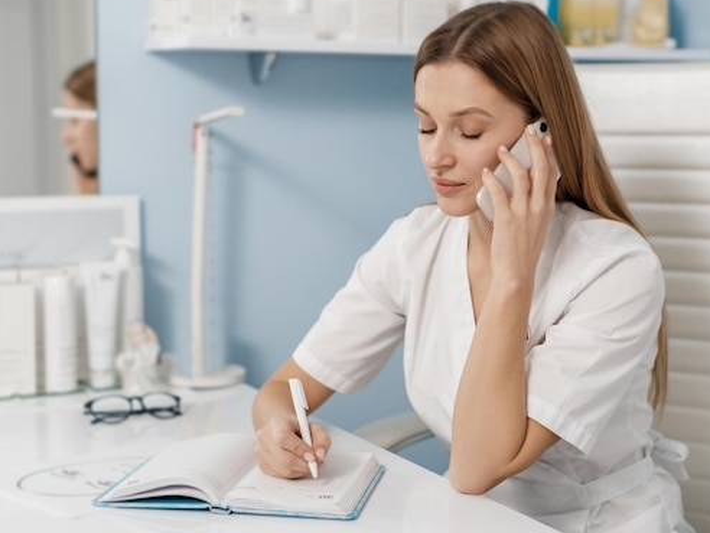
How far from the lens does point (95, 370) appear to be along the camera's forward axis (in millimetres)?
2066

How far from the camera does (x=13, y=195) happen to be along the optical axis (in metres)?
2.08

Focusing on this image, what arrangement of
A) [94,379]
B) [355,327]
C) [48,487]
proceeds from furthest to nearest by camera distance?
1. [94,379]
2. [355,327]
3. [48,487]

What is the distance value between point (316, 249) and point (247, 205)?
170 millimetres

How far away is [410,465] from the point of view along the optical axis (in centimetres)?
155

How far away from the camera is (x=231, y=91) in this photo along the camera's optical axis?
221 cm

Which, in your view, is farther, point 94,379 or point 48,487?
point 94,379

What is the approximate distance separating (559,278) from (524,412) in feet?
0.65

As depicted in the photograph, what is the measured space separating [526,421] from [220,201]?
971mm

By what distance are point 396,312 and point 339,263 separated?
0.63 metres

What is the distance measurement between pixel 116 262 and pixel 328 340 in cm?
52

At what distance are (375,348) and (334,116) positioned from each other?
686 mm

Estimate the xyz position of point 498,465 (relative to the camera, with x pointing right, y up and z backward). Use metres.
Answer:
(0.17, -0.24, -1.42)

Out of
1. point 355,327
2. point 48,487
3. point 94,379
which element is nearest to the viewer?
point 48,487

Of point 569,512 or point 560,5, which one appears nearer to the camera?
point 569,512

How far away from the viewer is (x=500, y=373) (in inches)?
56.2

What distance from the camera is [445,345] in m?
1.63

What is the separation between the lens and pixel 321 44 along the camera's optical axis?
208 cm

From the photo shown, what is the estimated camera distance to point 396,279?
1720mm

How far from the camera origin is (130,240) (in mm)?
2156

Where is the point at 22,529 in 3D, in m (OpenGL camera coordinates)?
(-0.37, -0.29, -1.33)

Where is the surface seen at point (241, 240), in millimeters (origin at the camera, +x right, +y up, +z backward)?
(-213, 49, -2267)
